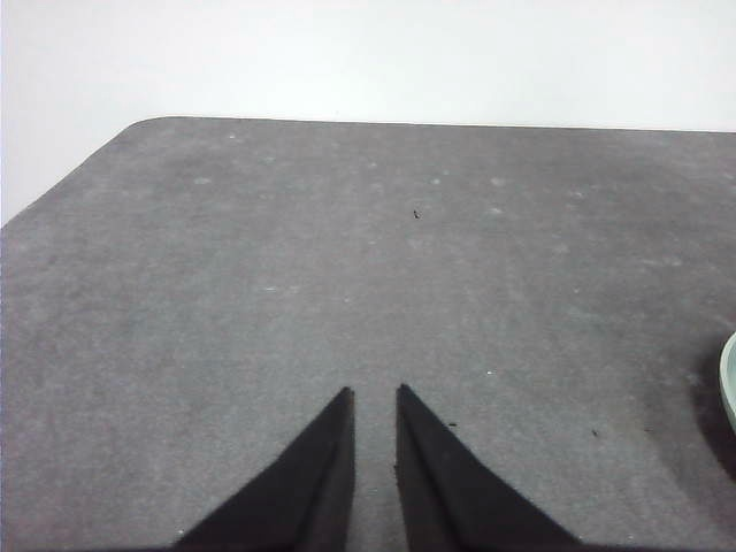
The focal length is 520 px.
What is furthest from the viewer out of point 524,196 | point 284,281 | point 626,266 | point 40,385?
point 524,196

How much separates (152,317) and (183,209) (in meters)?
0.16

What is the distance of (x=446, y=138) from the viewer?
2.203 feet

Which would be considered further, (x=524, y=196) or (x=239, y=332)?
(x=524, y=196)

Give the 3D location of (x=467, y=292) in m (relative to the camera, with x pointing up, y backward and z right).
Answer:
(-0.012, -0.374, 0.065)

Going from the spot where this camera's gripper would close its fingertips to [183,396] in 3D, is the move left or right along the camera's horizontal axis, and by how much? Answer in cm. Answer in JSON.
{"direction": "left", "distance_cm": 10.5}

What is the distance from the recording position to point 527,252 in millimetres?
428

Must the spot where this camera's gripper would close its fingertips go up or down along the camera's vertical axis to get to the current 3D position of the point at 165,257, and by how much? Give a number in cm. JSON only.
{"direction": "up", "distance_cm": 4.5}

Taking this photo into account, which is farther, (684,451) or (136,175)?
(136,175)

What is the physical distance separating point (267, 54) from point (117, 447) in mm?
548

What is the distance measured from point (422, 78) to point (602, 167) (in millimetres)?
254

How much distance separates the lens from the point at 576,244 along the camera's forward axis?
0.44 metres

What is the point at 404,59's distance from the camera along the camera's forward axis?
2.204 ft

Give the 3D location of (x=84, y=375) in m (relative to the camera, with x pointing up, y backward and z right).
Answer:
(-0.055, -0.292, -0.162)

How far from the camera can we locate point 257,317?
0.34m

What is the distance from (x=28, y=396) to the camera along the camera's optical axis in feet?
0.91

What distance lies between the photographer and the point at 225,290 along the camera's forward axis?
366 mm

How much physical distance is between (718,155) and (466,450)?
2.347 ft

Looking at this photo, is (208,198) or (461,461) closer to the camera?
(461,461)

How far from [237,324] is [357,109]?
455mm

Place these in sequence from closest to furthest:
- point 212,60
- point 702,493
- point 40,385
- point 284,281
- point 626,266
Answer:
point 702,493, point 40,385, point 284,281, point 626,266, point 212,60

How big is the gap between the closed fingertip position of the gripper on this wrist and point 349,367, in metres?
0.18

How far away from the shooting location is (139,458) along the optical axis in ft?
0.81

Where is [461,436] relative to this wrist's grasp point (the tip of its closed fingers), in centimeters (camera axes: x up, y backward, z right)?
(-5.1, -14.2, 4.2)

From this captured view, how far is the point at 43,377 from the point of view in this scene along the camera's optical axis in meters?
0.29

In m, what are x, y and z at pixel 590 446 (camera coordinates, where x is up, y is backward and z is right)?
(-0.085, -0.263, 0.107)

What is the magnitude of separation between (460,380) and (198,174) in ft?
1.23
